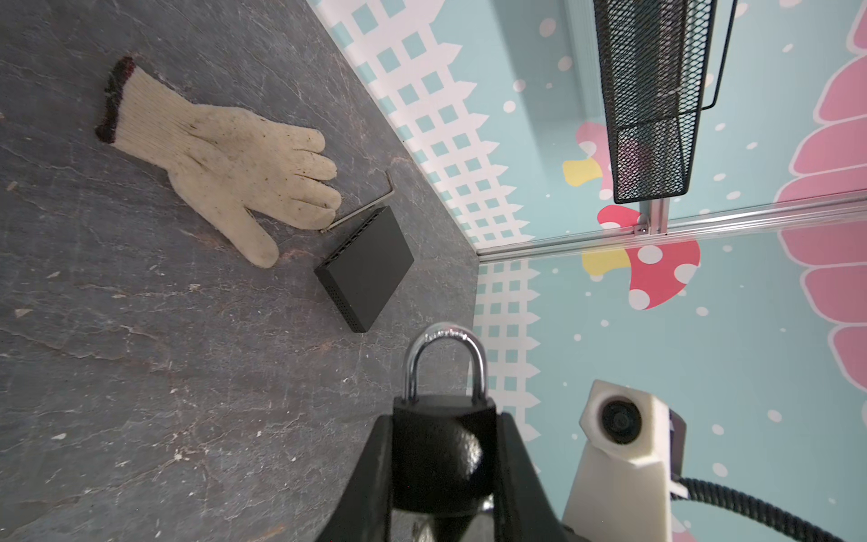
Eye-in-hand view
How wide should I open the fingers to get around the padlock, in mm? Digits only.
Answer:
30
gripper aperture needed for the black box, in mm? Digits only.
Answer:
104
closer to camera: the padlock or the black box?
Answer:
padlock
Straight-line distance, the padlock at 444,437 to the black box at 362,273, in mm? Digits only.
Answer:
343
